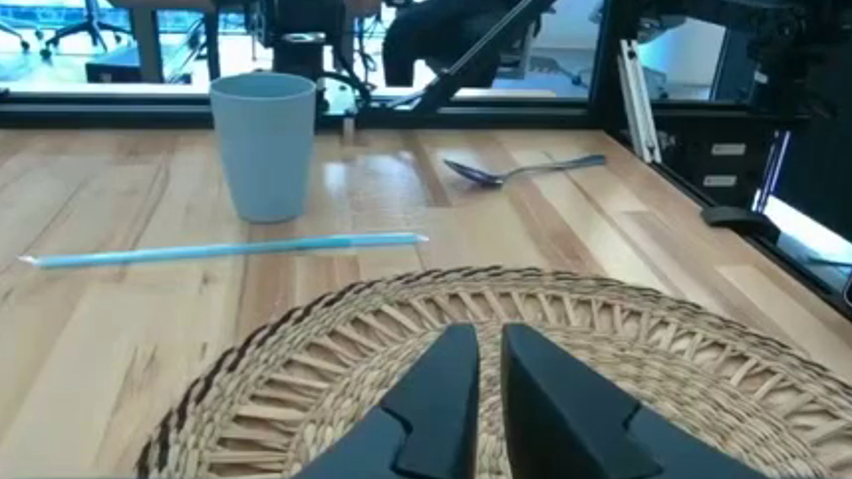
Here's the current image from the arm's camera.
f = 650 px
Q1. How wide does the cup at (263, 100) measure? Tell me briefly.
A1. 6.8 centimetres, roughly.

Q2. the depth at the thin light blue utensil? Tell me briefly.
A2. Looks like 48.8 centimetres.

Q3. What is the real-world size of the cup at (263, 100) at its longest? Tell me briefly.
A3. Estimated 12.0 centimetres.

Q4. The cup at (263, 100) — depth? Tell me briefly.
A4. Somewhere near 45.6 centimetres.

